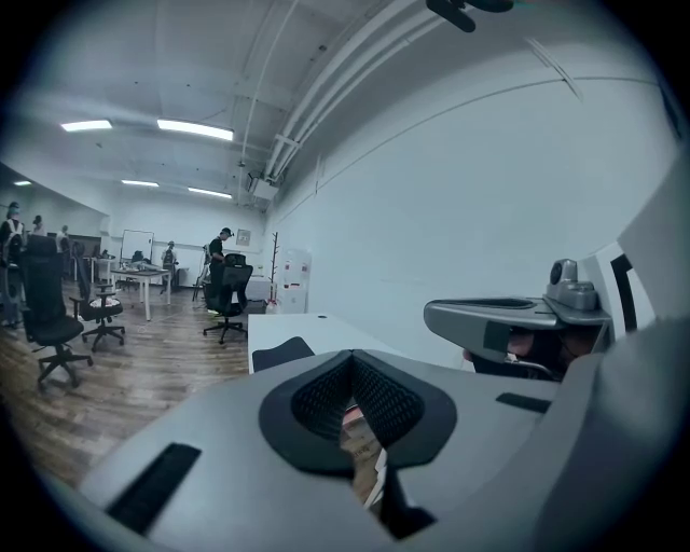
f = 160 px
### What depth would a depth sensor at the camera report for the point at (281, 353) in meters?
Roughly 0.556m.

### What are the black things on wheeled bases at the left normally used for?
Sitting on, usually at a desk.

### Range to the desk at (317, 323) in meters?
Roughly 0.988m.

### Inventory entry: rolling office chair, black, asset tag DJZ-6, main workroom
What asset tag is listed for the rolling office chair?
DJZ-6

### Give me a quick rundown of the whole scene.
Wrist or gripper view of a large white-walled office or lab with a wood-look floor and exposed pipes overhead. Grey gripper hardware with black textured fingers fills the foreground. Behind it are white tables, black office chairs and a few people standing in the background.

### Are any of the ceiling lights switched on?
Yes, several are lit.

